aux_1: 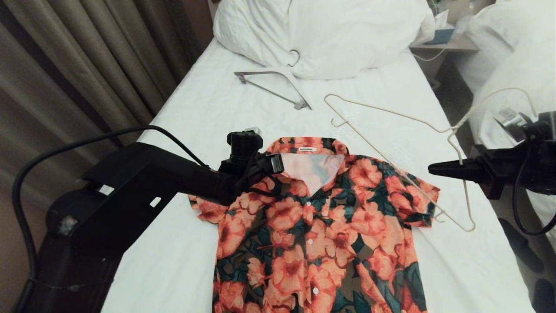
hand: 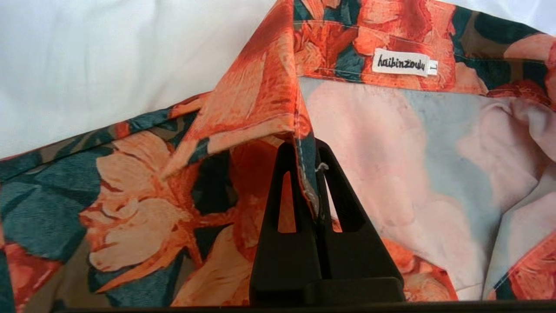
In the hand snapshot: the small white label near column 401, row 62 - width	1.4 centimetres
